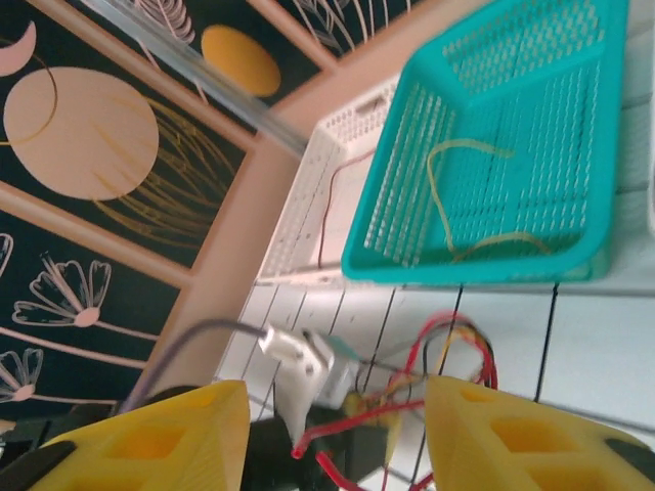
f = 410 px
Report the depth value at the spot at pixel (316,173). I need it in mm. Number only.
752
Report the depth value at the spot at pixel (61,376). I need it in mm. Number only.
704
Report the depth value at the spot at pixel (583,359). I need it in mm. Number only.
321
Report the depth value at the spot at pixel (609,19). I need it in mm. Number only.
327
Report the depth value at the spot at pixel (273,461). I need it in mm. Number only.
284
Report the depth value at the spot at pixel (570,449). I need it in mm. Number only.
61
